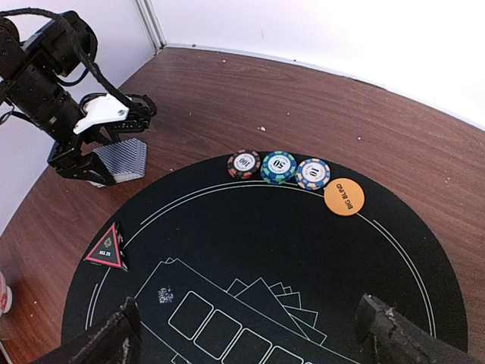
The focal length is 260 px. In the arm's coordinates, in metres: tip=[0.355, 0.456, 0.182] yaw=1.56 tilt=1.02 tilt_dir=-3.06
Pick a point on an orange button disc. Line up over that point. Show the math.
Orange button disc: at (343, 196)
Where the gripper would land: (273, 327)
Error right in the picture ≈ 0.089 m
Error up in the picture ≈ 0.138 m
Picture right, in the arm's axes = (cos(yaw), sin(yaw)) = (cos(1.56), sin(1.56)) = (0.011, 1.000)
Picture up, in the arm's axes = (-sin(yaw), cos(yaw)) = (-1.000, 0.011)
Move = error right × picture right + error up × picture up = 0.089 × (0.011, 1.000) + 0.138 × (-1.000, 0.011) = (-0.137, 0.091) m
New position = tip + move = (0.355, 0.456) + (-0.137, 0.091) = (0.218, 0.547) m
Length of the move = √((-0.137)² + 0.091²) = 0.164 m
Lined up already (within 0.02 m)? 0.164 ≥ 0.02, so no
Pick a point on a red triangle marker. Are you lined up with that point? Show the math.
Red triangle marker: at (106, 247)
Where the gripper would land: (273, 327)
Error right in the picture ≈ -0.202 m
Error up in the picture ≈ 0.085 m
Picture right, in the arm's axes = (cos(yaw), sin(yaw)) = (cos(1.56), sin(1.56)) = (0.011, 1.000)
Picture up, in the arm's axes = (-sin(yaw), cos(yaw)) = (-1.000, 0.011)
Move = error right × picture right + error up × picture up = -0.202 × (0.011, 1.000) + 0.085 × (-1.000, 0.011) = (-0.087, -0.201) m
New position = tip + move = (0.355, 0.456) + (-0.087, -0.201) = (0.268, 0.255) m
Length of the move = √((-0.087)² + (-0.201)²) = 0.219 m
Lined up (within 0.02 m)? 0.219 ≥ 0.02, so no
